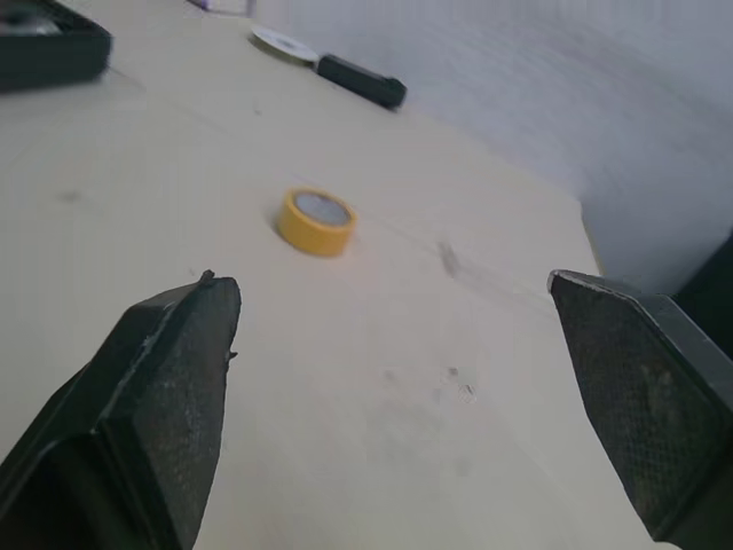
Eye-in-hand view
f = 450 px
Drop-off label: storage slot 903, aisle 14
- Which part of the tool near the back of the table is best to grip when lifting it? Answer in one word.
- Handle
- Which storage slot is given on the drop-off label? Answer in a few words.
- Slot 903
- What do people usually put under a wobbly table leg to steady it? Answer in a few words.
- A folded piece of paper
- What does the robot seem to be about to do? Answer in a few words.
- Pick up the yellow tape roll
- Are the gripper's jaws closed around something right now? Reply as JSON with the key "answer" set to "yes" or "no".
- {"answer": "no"}
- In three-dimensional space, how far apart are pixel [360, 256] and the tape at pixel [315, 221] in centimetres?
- 3.9 centimeters.
